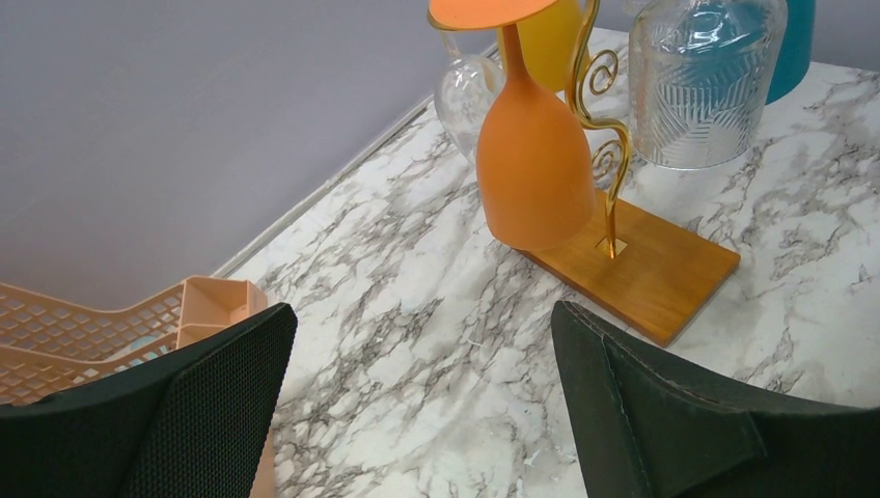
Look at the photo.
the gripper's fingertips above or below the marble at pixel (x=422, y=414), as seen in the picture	Above.
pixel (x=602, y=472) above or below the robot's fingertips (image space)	Below.
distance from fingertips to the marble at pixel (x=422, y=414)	13.9 in.
